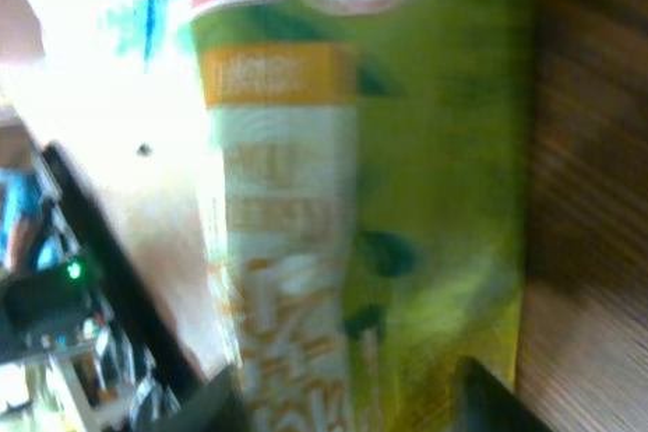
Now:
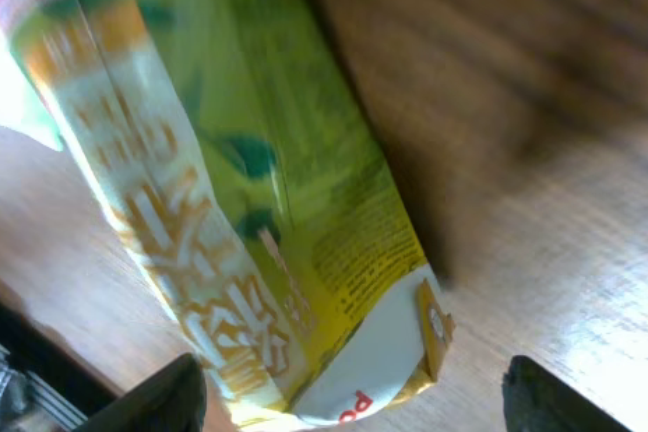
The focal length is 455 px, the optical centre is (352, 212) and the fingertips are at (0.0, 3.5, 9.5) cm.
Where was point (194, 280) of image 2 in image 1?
[281, 372]
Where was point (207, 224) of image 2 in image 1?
[318, 314]
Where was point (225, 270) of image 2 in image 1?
[316, 368]
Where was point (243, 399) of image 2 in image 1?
out of view
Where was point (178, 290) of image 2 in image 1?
[261, 378]
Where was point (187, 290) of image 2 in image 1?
[270, 380]
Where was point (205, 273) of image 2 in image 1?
[295, 367]
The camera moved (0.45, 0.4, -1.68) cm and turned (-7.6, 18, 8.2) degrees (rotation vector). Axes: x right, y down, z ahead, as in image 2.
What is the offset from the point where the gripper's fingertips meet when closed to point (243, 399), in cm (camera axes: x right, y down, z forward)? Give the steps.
In image 1: out of view, so can't triangulate
Depth ≈ 9.2 cm
Right of the camera = (x - centre x) · depth / focal length = (243 - 352) · 9.2 / 455 = -2.2 cm
Down from the camera = (y - centre y) · depth / focal length = (399 - 212) · 9.2 / 455 = 3.8 cm
From the fingertips = (right, down, depth) - fingertips = (-2.2, 3.8, 9.2) - (0.0, 3.5, 9.5) = (-2.2, 0.3, -0.3) cm
Is that point where the fingertips would close? maybe
